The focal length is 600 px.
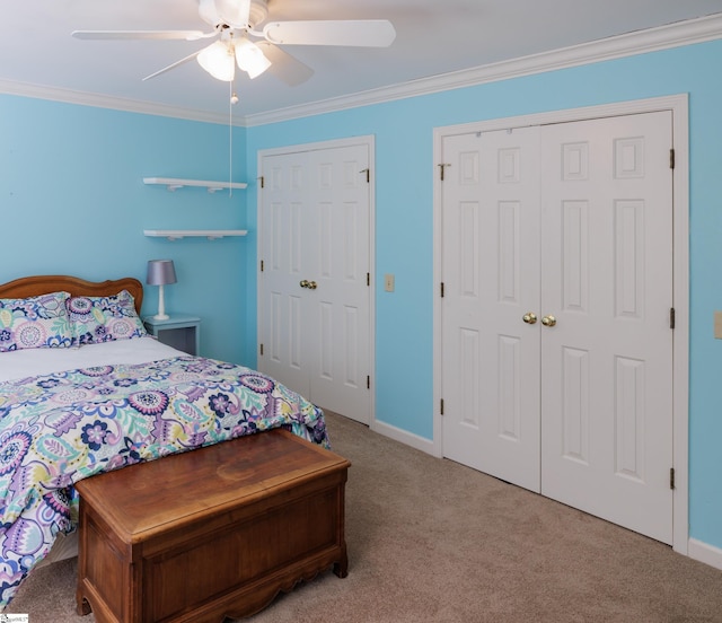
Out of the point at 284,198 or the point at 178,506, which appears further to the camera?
the point at 284,198

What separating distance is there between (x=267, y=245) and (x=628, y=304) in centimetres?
298

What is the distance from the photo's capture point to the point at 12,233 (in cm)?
395

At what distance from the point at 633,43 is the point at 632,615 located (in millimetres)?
2406

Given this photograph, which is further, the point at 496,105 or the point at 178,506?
the point at 496,105

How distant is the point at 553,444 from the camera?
317cm

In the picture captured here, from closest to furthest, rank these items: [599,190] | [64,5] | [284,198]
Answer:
[64,5] → [599,190] → [284,198]

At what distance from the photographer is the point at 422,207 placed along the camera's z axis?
3.73m

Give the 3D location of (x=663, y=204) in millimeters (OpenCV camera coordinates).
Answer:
(1350, -475, 2680)

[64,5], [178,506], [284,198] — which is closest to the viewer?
[178,506]

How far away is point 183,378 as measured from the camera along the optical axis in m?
2.88

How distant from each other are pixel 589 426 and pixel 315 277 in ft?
7.56

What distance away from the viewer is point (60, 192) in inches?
162

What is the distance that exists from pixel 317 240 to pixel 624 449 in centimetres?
256

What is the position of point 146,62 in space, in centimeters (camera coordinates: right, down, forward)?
(-118, -137, 330)

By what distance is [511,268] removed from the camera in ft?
10.8

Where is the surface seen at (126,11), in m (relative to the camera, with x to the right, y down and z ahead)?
(-0.98, -1.25, 2.52)

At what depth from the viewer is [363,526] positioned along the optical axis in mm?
2887

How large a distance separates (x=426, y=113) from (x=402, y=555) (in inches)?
98.7

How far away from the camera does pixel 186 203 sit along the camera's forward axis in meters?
4.74

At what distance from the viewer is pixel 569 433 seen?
310 centimetres

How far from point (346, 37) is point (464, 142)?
1484 millimetres

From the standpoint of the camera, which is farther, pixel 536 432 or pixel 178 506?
pixel 536 432
